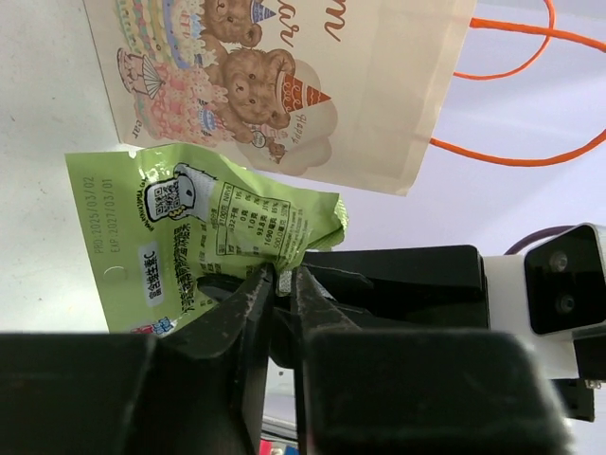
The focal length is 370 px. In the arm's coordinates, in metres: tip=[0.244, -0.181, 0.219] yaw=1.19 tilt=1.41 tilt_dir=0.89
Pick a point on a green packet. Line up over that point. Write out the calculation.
Green packet: at (171, 215)
Where the gripper would land: (222, 262)
Gap right in the picture ≈ 0.013 m (measured in the arm's xy plane; from this camera angle, the point appears left of the landing spot)
Gap up in the picture ≈ 0.012 m
Picture right, in the arm's axes = (cos(yaw), sin(yaw)) = (cos(1.19), sin(1.19)) = (0.372, 0.928)
Picture up, in the arm's axes = (-sin(yaw), cos(yaw)) = (-0.928, 0.372)
Move = gap right × picture right + gap up × picture up = 0.013 × (0.372, 0.928) + 0.012 × (-0.928, 0.372) = (-0.006, 0.017) m
Goal = tip + move = (0.244, -0.181) + (-0.006, 0.017) = (0.238, -0.164) m
Distance to move = √((-0.006)² + 0.017²) = 0.018 m
Already lined up (within 0.02 m)? 0.018 < 0.02, so yes
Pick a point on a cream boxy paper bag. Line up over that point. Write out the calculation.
Cream boxy paper bag: at (325, 90)
Where the gripper would land: (222, 262)
Gap right in the picture ≈ 0.153 m
Gap up in the picture ≈ -0.059 m (measured in the arm's xy plane; from this camera angle, the point appears above the landing spot)
Picture right, in the arm's axes = (cos(yaw), sin(yaw)) = (cos(1.19), sin(1.19)) = (0.372, 0.928)
Picture up, in the arm's axes = (-sin(yaw), cos(yaw)) = (-0.928, 0.372)
Move = gap right × picture right + gap up × picture up = 0.153 × (0.372, 0.928) + (-0.059) × (-0.928, 0.372) = (0.112, 0.120) m
Goal = tip + move = (0.244, -0.181) + (0.112, 0.120) = (0.356, -0.061) m
Distance to move = √(0.112² + 0.120²) = 0.164 m
Already lined up (within 0.02 m)? 0.164 ≥ 0.02, so no
